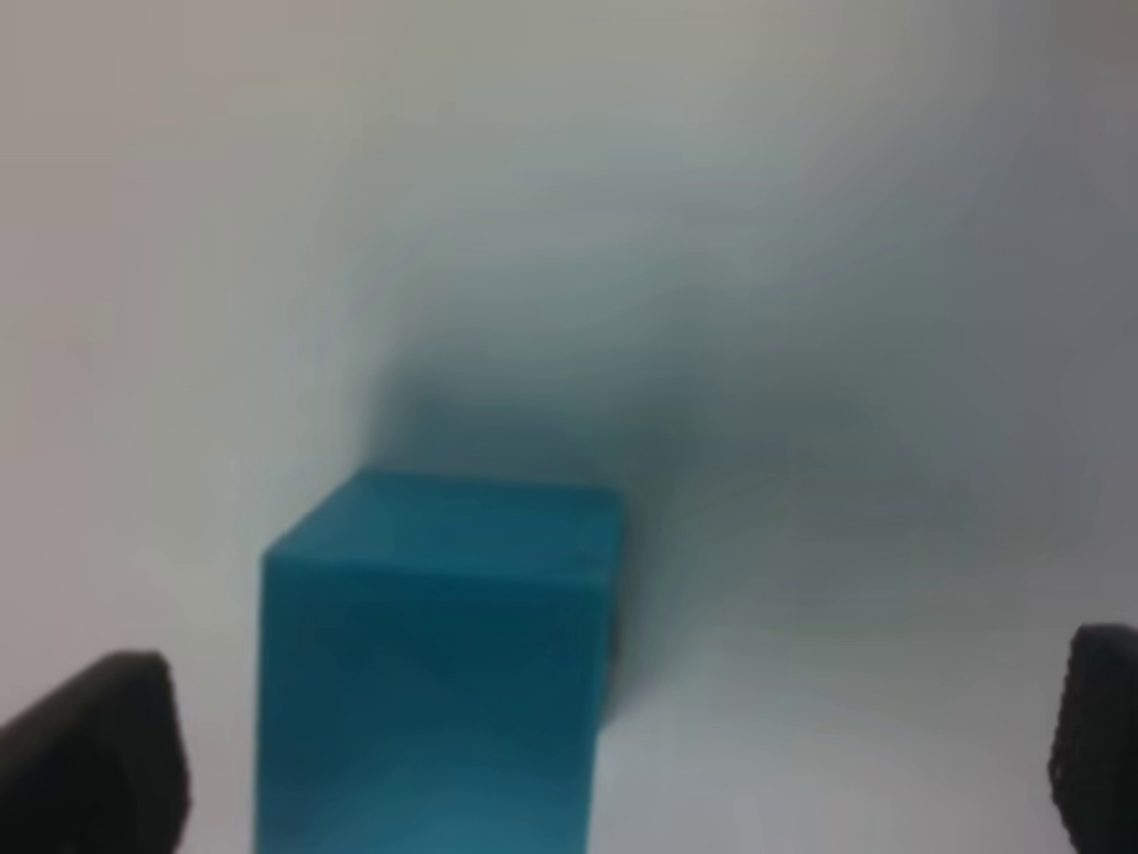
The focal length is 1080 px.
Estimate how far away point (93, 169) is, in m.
0.158
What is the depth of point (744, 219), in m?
0.154
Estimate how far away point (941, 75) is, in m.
0.150
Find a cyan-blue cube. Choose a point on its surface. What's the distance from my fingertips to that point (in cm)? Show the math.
Where the fingertips would meet: pixel (595, 698), depth: about 12.0 cm
Cyan-blue cube: pixel (436, 660), depth: about 11.9 cm
Ahead = object depth - fingertip depth = 11.9 - 12.0 = -0.1 cm
Right of the fingertips: about -1.7 cm
Down from the fingertips: about -0.4 cm
Distance = sqrt(ahead^2 + right^2 + down^2) = sqrt((-0.1)^2 + (-1.7)^2 + (-0.4)^2) = 1.7 cm
